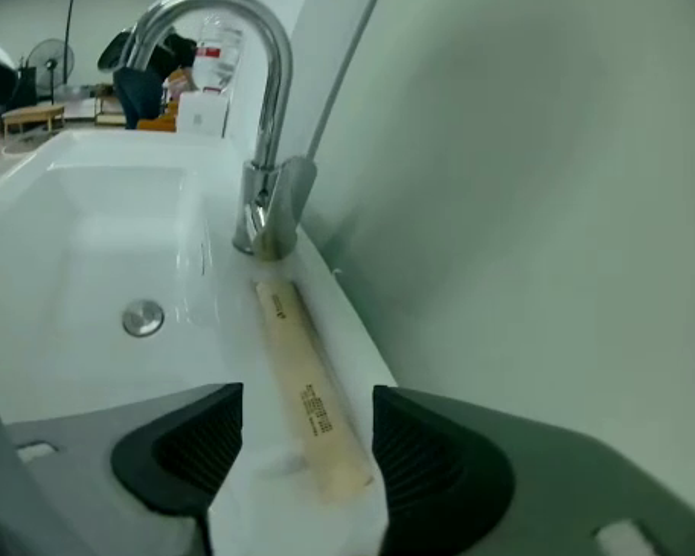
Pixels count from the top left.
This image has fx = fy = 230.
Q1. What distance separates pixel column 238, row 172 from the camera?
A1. 41.5 cm

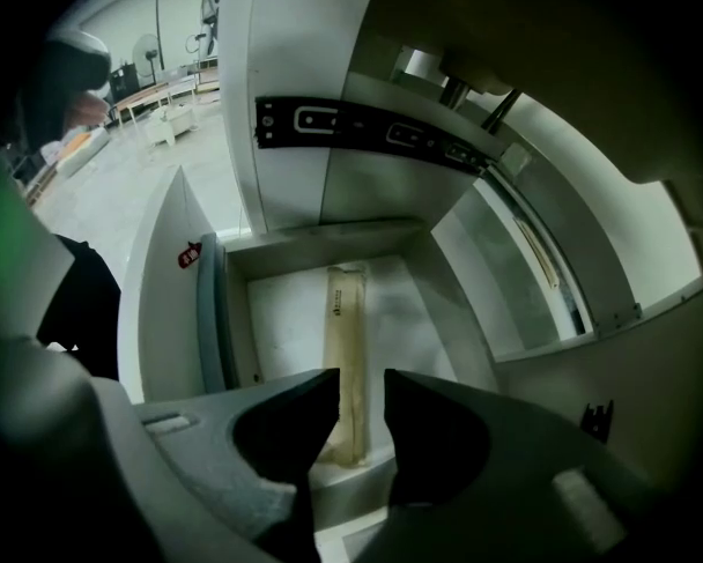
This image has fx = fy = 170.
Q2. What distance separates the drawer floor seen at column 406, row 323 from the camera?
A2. 19.9 cm

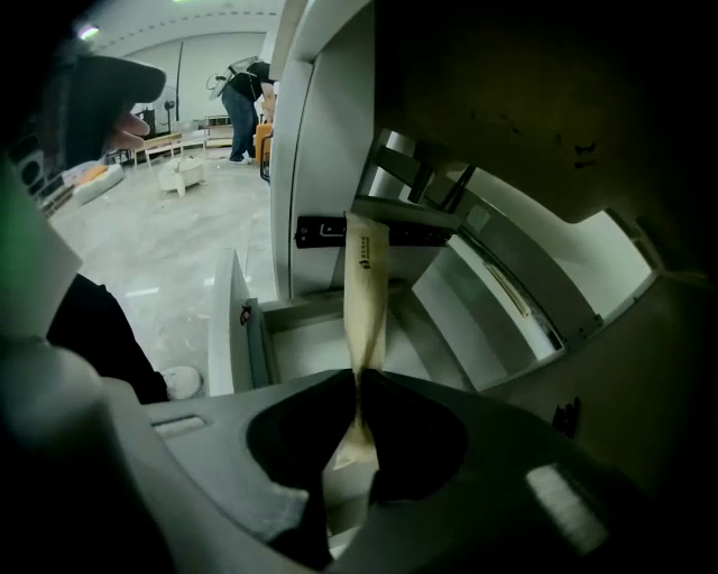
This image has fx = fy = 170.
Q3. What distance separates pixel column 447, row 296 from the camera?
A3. 49.6 cm

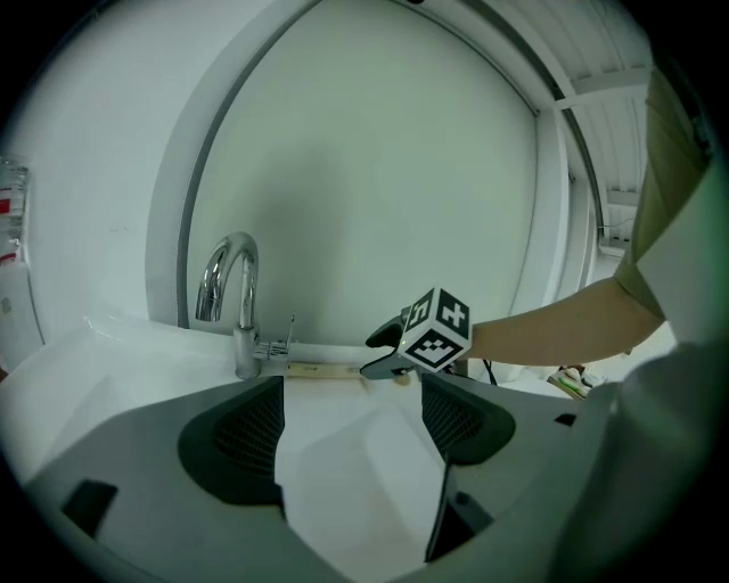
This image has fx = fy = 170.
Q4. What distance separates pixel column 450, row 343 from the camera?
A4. 18.4 cm

